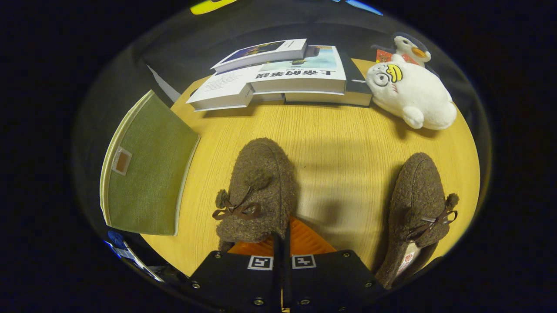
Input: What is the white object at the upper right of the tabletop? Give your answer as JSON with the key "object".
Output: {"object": "plush toy"}
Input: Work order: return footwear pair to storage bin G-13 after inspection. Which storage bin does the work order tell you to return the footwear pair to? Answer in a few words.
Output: Bin G-13
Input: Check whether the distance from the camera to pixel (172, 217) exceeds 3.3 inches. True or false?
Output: True
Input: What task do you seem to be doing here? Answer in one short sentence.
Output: I seem to be picking up or arranging a pair of brown fuzzy shoes.
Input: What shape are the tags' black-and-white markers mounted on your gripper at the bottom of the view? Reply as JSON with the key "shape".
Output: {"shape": "square"}
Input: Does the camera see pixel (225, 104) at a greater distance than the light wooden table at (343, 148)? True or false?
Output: True
